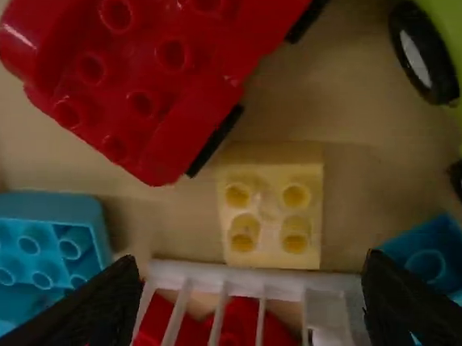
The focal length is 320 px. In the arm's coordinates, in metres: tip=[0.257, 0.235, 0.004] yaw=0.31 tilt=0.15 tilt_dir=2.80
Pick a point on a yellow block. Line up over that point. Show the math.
Yellow block: pixel (270, 205)
Going straight down, the gripper lands at: (252, 257)
Offset right in the image ≈ 0.005 m
Offset up in the image ≈ 0.019 m
Image right, in the arm's axes = (cos(yaw), sin(yaw)) = (cos(0.31), sin(0.31)) = (0.952, 0.305)
Image up, in the arm's axes = (-sin(yaw), cos(yaw)) = (-0.305, 0.952)
Move = offset right · image right + offset up · image up = 0.005 · (0.952, 0.305) + 0.019 · (-0.305, 0.952) = (-0.001, 0.020) m
Goal = tip + move = (0.257, 0.235) + (-0.001, 0.020) = (0.256, 0.255) m
Distance to move = √((-0.001)² + 0.020²) = 0.02002 m
Lined up to begin with (within 0.02 m)? 0.02002 ≥ 0.02, so no
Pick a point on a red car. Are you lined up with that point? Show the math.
Red car: pixel (170, 64)
Going straight down, the gripper lands at: (252, 257)
Offset right in the image ≈ -0.020 m
Offset up in the image ≈ 0.060 m
Image right, in the arm's axes = (cos(yaw), sin(yaw)) = (cos(0.31), sin(0.31)) = (0.952, 0.305)
Image up, in the arm's axes = (-sin(yaw), cos(yaw)) = (-0.305, 0.952)
Move = offset right · image right + offset up · image up = -0.020 · (0.952, 0.305) + 0.060 · (-0.305, 0.952) = (-0.037, 0.051) m
Goal = tip + move = (0.257, 0.235) + (-0.037, 0.051) = (0.220, 0.286) m
Distance to move = √((-0.037)² + 0.051²) = 0.063 m
Lined up (within 0.02 m)? 0.063 ≥ 0.02, so no
